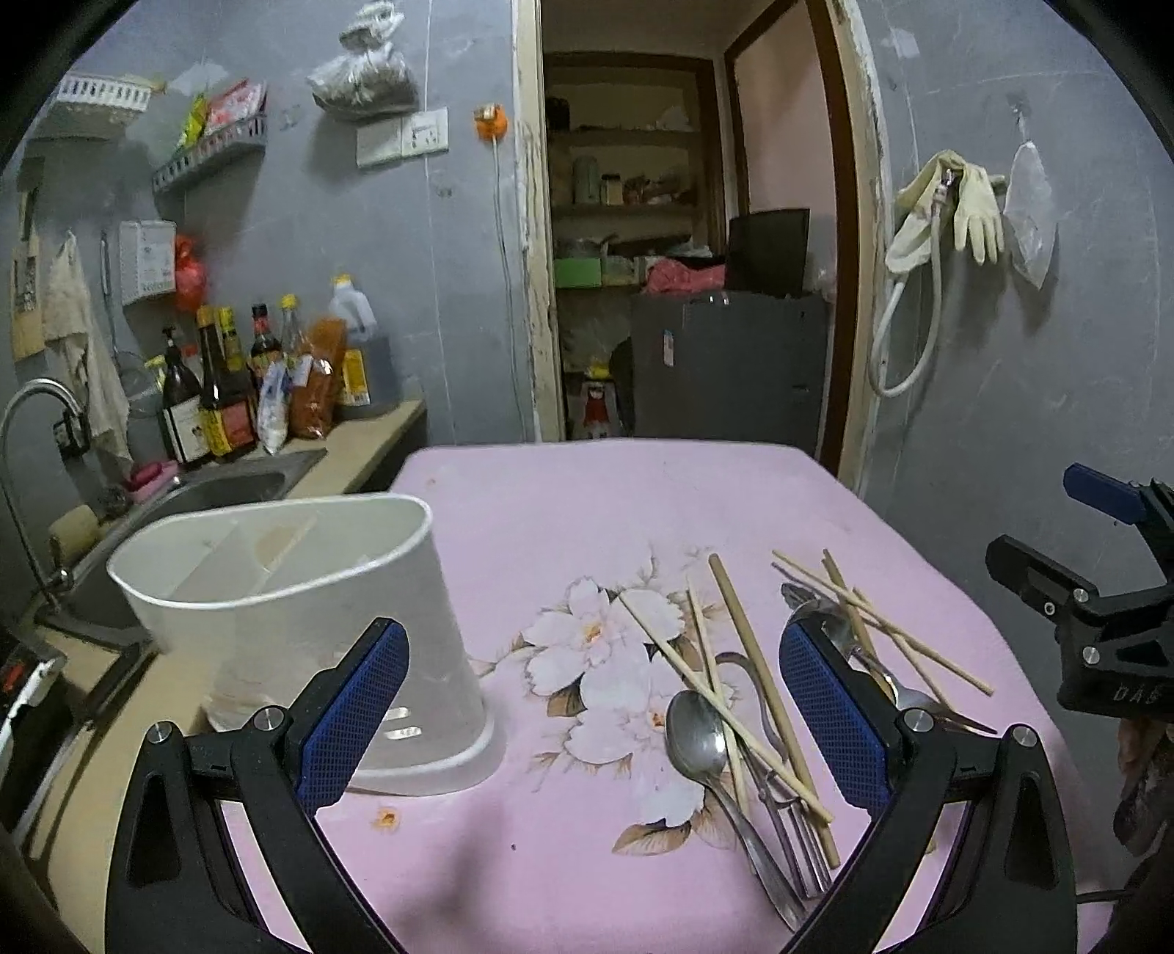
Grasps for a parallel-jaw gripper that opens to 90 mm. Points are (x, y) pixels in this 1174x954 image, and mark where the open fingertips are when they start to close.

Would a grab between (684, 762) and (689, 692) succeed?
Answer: No

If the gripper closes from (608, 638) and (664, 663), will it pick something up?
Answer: No

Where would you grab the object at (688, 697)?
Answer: [[648, 710], [726, 740]]

